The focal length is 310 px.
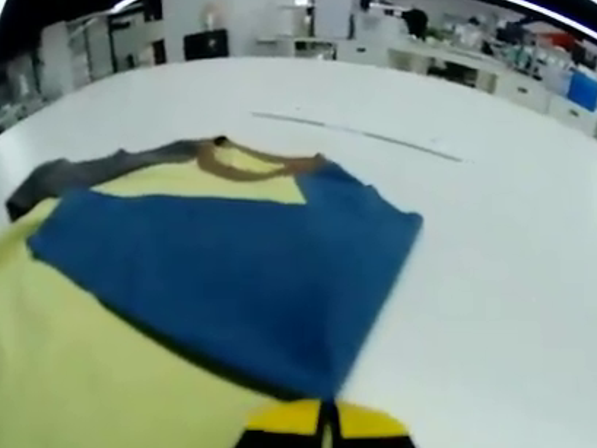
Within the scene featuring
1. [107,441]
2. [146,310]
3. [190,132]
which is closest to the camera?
[107,441]

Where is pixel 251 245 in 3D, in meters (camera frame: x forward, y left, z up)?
(0.178, 0.027, -0.013)

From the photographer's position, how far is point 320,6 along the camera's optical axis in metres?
1.941

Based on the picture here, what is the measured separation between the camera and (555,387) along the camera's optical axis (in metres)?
0.102

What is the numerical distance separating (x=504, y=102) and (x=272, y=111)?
2.048 ft

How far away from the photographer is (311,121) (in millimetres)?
391

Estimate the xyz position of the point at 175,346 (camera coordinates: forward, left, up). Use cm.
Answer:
(12.9, 5.9, -5.6)

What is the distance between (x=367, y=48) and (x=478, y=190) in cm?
216.3

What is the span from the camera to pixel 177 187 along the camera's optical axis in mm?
254

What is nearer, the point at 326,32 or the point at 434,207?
the point at 434,207

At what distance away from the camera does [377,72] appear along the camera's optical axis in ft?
2.412

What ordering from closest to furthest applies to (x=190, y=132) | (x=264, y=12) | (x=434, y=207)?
(x=434, y=207) < (x=190, y=132) < (x=264, y=12)

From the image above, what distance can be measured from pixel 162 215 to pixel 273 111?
278 mm

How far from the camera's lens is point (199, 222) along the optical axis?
0.656ft

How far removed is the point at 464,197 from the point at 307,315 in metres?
0.194

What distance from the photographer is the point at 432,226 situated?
215mm

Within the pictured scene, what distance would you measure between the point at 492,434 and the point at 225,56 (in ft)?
9.649

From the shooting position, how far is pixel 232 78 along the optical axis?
2.246 ft

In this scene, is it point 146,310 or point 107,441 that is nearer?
point 107,441

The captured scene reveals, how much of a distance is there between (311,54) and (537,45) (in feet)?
14.323

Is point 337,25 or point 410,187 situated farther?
point 337,25

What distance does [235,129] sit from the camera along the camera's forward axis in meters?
0.382

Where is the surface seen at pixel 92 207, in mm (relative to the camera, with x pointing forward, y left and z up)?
(222, 178, 19)
